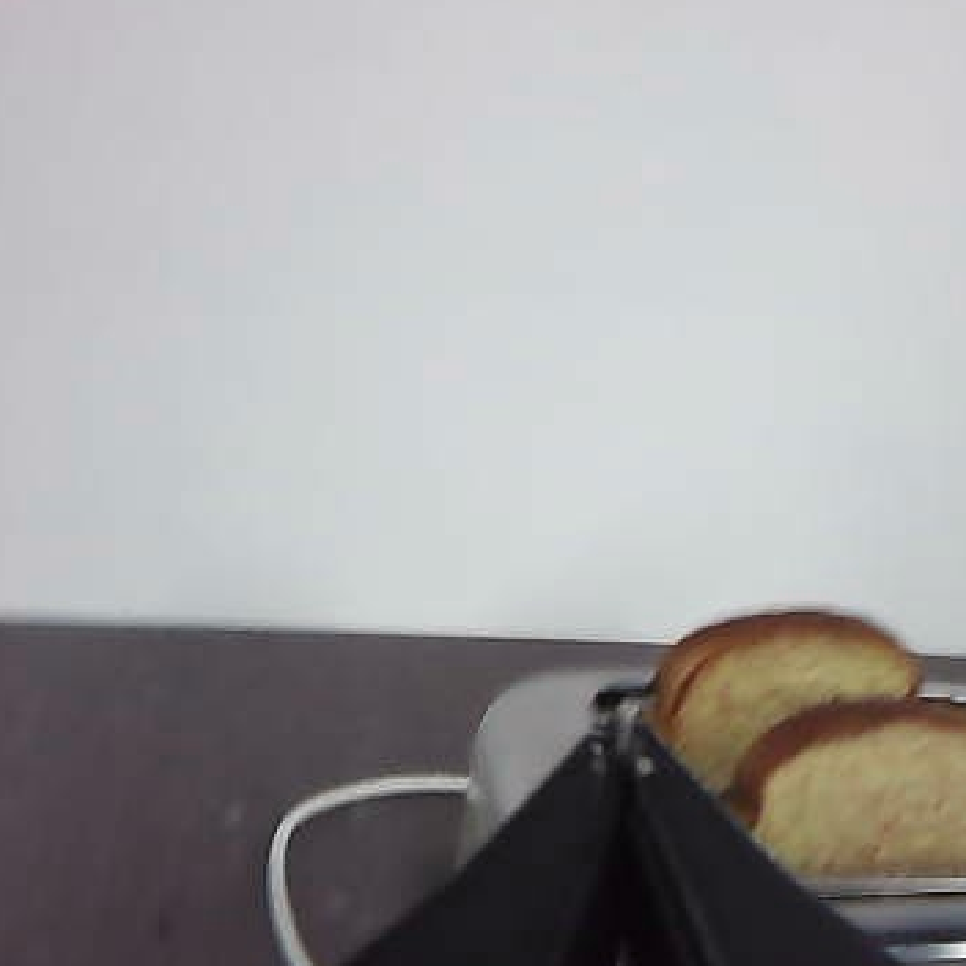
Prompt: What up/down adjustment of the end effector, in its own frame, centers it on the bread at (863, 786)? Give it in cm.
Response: down: 13.9 cm

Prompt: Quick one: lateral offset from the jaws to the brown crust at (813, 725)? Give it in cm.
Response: right: 6.0 cm

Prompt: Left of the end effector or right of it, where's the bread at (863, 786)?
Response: right

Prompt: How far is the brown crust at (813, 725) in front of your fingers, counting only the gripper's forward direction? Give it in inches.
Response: 8.6 in

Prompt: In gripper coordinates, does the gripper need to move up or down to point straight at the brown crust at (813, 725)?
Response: down

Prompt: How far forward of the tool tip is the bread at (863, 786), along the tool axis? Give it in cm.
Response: 21.3 cm

